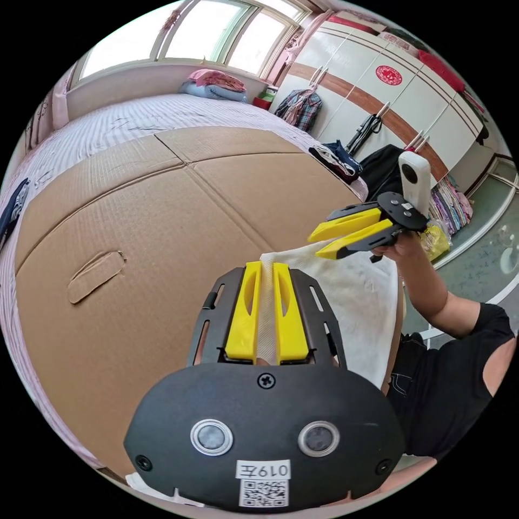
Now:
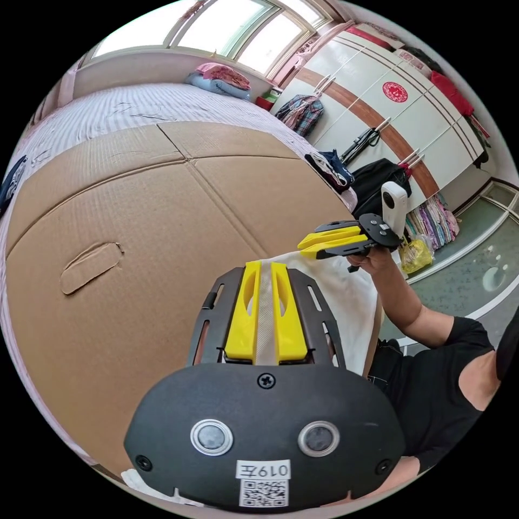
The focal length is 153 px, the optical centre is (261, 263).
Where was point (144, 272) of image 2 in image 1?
[146, 278]
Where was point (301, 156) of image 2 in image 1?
[305, 150]
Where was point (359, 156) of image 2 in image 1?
[364, 145]
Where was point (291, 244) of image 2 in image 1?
[300, 237]
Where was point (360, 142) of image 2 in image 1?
[364, 131]
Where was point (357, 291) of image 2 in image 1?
[376, 284]
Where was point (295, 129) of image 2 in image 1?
[296, 125]
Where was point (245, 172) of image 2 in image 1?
[246, 170]
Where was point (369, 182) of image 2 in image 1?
[378, 170]
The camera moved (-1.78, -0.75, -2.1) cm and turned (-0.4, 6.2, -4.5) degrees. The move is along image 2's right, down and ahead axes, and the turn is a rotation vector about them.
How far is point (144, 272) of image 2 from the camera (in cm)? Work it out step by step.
Match in image 1: (146, 278)
Lens distortion: too large to triangulate
Depth ≈ 20.2 cm
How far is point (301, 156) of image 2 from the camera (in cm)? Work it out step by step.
Match in image 1: (305, 150)
Lens distortion: too large to triangulate
Depth ≈ 97.3 cm
